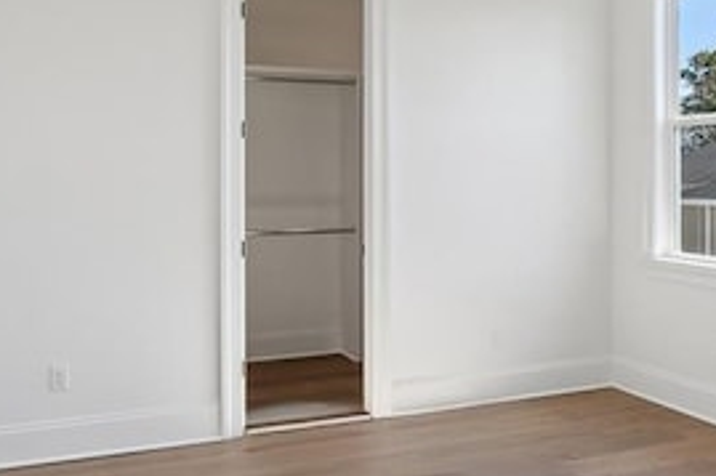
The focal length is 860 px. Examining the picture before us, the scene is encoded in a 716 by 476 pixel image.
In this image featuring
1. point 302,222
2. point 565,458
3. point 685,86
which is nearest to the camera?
point 565,458

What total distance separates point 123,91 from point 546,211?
2.34m

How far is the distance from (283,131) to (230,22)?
1833 millimetres

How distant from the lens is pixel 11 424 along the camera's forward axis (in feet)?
12.6

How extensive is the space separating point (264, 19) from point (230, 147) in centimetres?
194

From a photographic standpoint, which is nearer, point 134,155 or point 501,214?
point 134,155

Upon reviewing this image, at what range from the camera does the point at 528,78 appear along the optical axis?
15.3ft

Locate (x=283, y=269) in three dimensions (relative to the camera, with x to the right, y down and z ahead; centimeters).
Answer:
(-49, 20, 599)

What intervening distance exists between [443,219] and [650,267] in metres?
1.18

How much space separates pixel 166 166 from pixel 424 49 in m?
1.46

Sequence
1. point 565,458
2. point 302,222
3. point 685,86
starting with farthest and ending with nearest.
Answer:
point 302,222, point 685,86, point 565,458

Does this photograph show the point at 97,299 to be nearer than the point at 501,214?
Yes

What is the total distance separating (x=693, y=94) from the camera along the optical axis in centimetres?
439

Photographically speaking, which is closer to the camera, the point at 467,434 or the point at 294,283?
the point at 467,434

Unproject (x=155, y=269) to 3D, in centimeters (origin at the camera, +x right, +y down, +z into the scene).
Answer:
(-90, 13, 401)

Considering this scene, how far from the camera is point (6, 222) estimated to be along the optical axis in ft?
12.4

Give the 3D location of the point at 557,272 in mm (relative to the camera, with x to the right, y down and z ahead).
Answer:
(1145, 189, 4817)

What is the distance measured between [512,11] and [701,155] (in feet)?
4.22

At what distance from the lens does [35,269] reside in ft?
12.6

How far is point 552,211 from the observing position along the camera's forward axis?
478cm

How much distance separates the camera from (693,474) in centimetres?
349

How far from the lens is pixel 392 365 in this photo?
448cm

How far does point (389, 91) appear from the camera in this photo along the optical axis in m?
4.36
